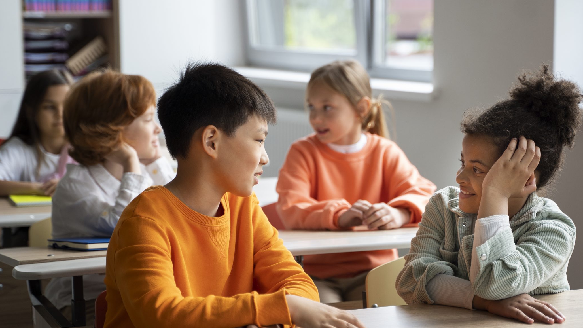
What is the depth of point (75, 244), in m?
2.143
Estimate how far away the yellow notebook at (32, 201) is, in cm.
284.0
